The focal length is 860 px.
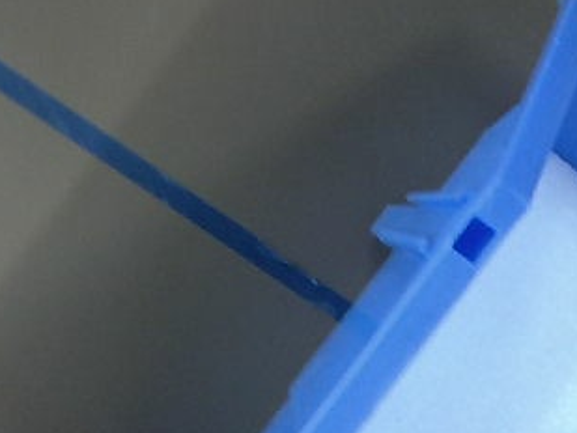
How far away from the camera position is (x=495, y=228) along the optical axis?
257 mm

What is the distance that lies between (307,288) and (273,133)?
2.53 inches

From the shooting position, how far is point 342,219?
355 millimetres

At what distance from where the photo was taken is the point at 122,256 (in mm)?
352

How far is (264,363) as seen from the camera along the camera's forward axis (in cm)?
35.4

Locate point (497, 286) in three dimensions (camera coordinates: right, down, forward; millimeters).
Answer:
(87, 29, 353)

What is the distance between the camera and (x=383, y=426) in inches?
13.84

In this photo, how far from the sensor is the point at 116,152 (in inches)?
13.84

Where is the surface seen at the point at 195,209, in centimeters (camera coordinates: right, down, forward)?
(-3.7, -0.2, 35.2)

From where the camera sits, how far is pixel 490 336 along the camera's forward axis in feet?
1.157

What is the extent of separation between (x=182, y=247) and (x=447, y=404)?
127 millimetres

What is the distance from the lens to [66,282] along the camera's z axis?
13.83 inches

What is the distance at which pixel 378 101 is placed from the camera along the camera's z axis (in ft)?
1.165

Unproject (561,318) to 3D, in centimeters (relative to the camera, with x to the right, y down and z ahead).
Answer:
(11.5, 4.3, 35.4)

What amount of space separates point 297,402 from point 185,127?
0.118 m

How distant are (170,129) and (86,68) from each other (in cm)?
4.0

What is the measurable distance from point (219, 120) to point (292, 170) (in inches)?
1.38
